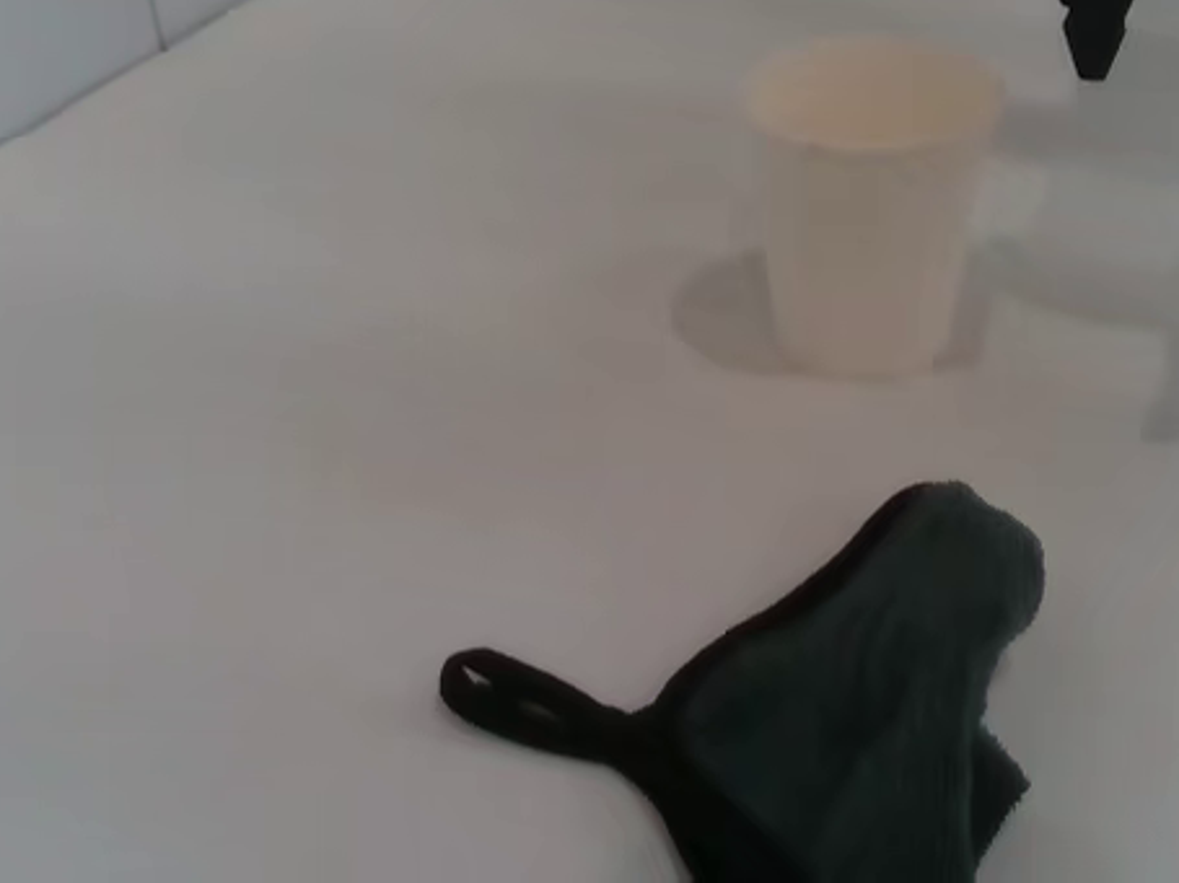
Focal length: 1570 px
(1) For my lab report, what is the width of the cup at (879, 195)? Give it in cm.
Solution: 5.9
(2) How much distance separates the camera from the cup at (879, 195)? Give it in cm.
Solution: 41.3
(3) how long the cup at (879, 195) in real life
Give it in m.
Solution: 0.097
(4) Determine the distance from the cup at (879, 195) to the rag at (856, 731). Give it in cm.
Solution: 14.5
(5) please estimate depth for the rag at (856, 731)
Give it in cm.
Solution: 32.4
